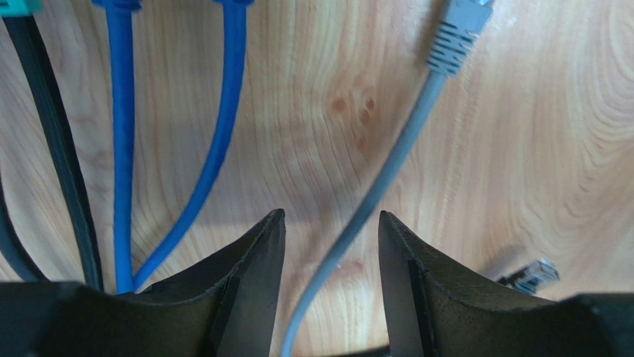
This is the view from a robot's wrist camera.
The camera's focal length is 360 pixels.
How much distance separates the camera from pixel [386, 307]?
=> 13.1 cm
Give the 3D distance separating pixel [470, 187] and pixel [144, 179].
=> 13.8 cm
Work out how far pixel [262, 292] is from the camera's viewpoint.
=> 10.5 cm
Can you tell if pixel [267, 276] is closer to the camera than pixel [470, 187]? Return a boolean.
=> true
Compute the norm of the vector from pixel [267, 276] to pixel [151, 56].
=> 8.0 cm
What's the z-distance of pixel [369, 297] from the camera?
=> 20.1 cm
